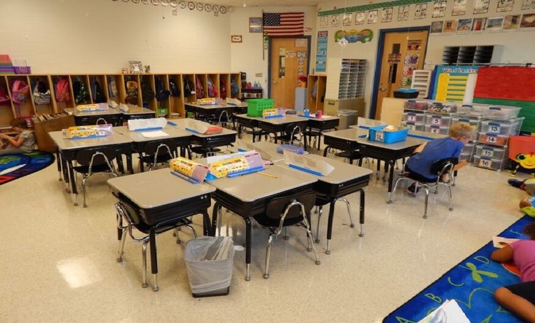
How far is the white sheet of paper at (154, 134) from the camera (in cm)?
426.2
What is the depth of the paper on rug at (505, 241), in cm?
317.2
